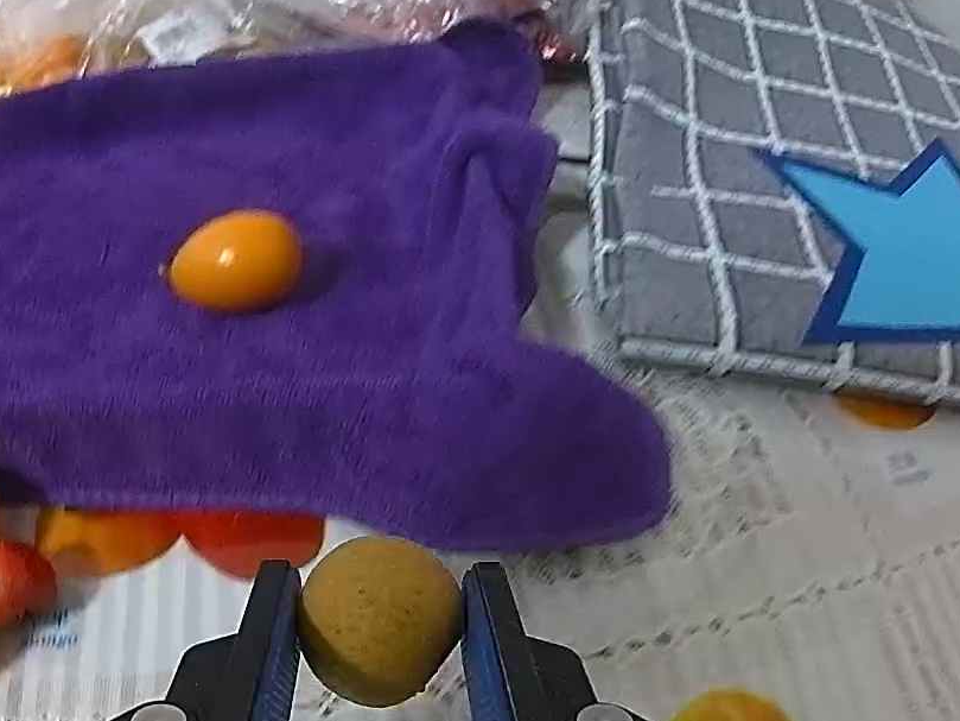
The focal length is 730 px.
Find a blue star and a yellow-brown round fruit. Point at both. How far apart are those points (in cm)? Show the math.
Blue star: at (930, 267), depth ≈ 20.8 cm
Yellow-brown round fruit: at (382, 615), depth ≈ 10.4 cm
Difference across the image ≈ 21.5 cm
Depth difference = 20.8 - 10.4 = 10.4 cm
Straight-line distance = sqrt(difference across the image^2 + depth difference^2) = sqrt(21.5^2 + 10.4^2) = 23.9 cm
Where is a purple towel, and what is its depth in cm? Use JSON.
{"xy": [13, 326], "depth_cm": 23.9}
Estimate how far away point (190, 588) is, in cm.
17.6
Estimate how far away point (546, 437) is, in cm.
16.1
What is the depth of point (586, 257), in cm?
25.2
